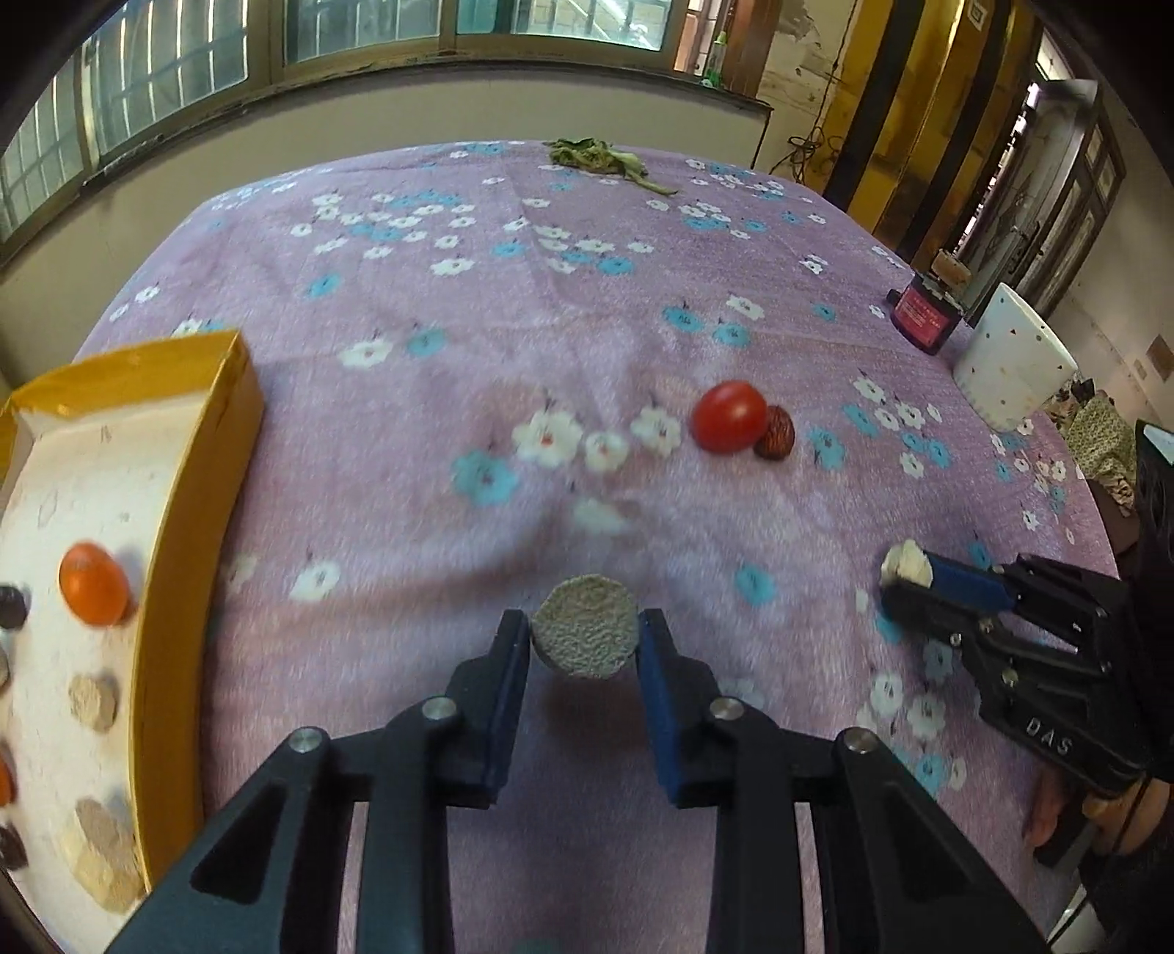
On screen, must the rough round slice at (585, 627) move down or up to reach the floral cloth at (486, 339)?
up
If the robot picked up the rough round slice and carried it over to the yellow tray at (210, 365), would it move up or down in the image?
up
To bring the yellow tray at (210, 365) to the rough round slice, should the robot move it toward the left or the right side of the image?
right
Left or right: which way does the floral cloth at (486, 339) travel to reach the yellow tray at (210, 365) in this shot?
left
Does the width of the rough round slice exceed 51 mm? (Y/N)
N
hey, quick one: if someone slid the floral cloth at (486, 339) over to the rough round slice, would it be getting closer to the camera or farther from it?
closer
